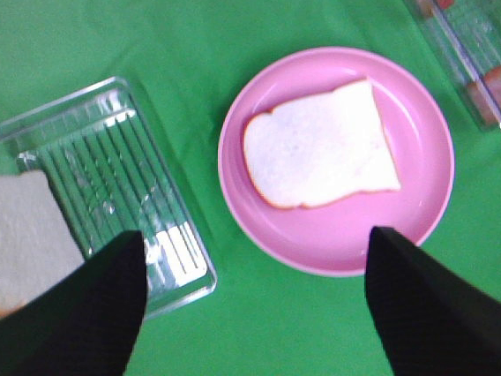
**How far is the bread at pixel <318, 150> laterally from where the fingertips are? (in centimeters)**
6.2 centimeters right

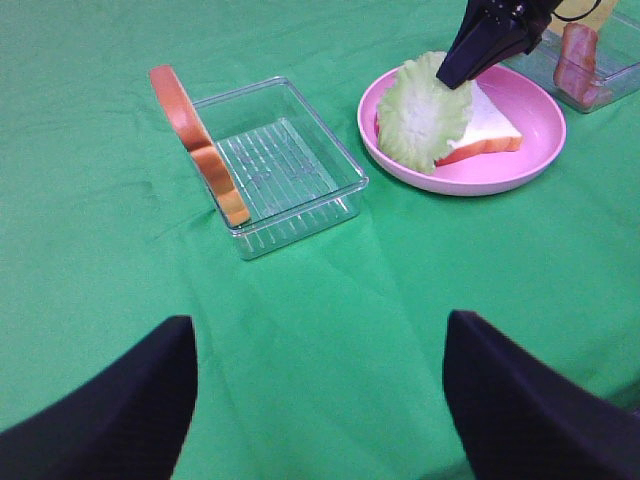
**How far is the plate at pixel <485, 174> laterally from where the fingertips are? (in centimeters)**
17.3 centimeters right

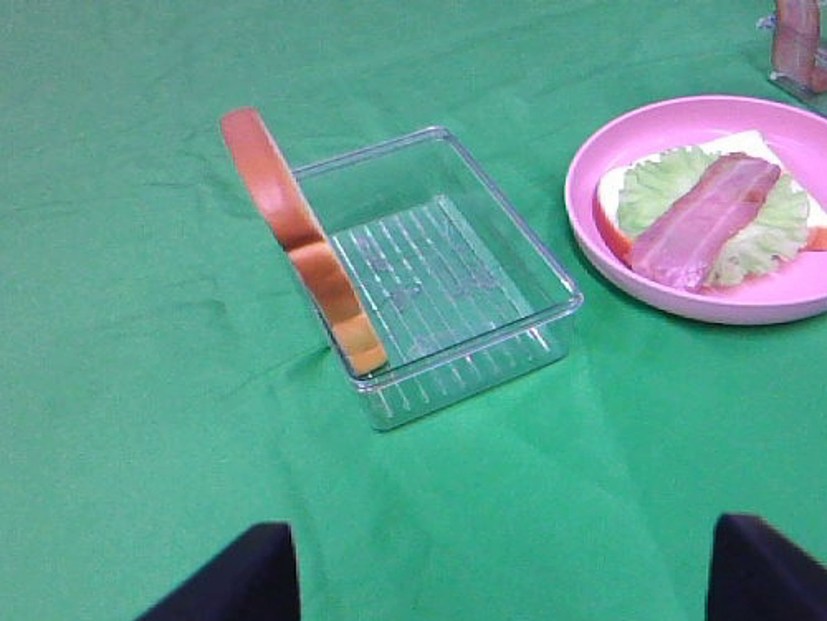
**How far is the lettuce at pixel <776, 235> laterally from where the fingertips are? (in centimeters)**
17.2 centimeters right

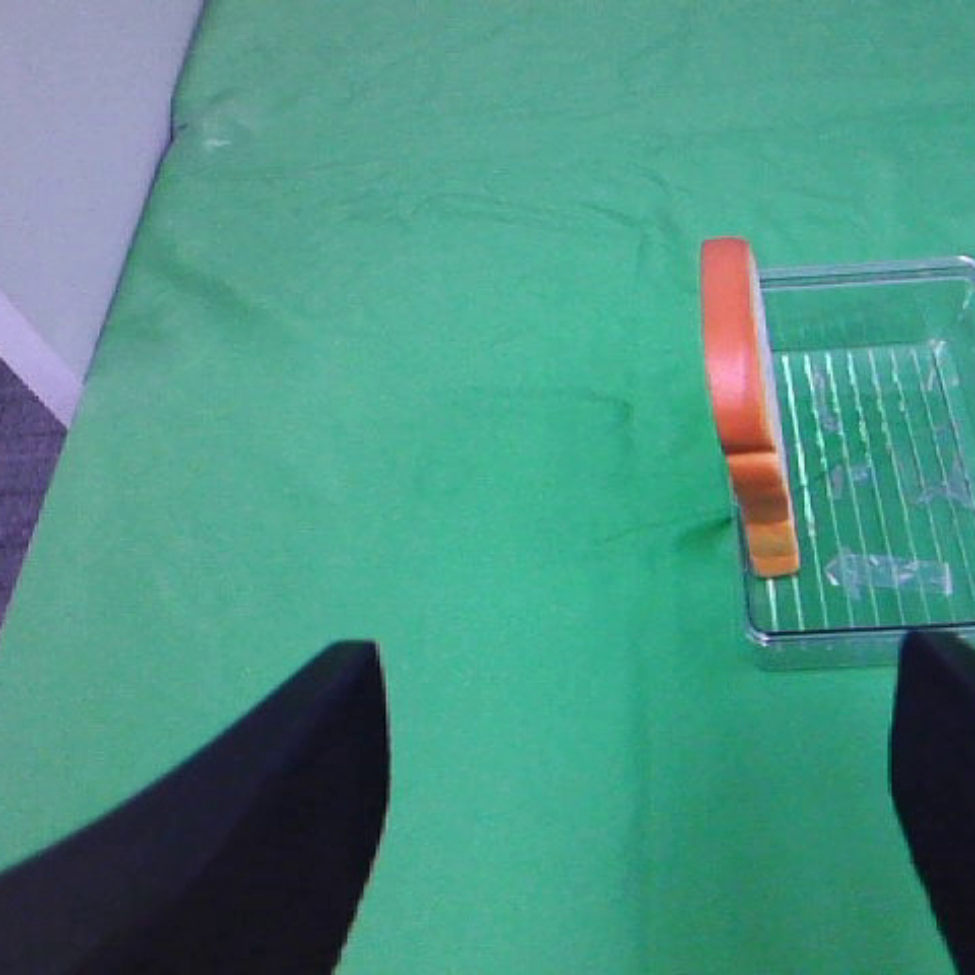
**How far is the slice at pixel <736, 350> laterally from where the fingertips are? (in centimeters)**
4.0 centimeters right

